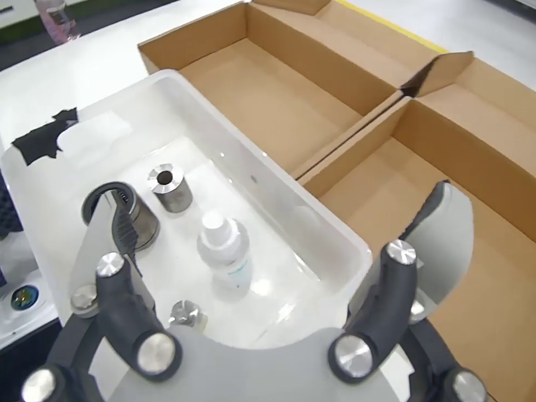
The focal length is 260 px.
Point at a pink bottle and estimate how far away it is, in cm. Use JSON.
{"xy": [59, 24], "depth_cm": 79.6}
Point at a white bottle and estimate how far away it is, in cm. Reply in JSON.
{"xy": [223, 240], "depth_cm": 18.0}
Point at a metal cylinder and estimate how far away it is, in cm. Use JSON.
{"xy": [167, 179], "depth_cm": 28.9}
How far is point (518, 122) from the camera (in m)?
0.387
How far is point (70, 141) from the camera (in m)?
0.276
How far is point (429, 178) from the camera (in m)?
0.336
